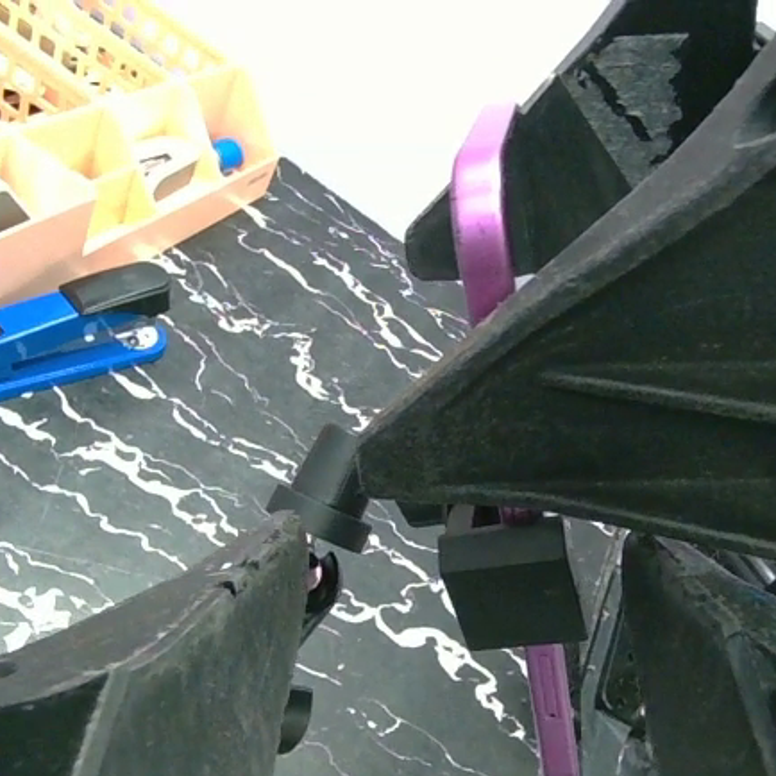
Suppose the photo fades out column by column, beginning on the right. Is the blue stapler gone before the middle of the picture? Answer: no
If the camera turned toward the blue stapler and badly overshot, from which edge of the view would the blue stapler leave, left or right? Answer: right
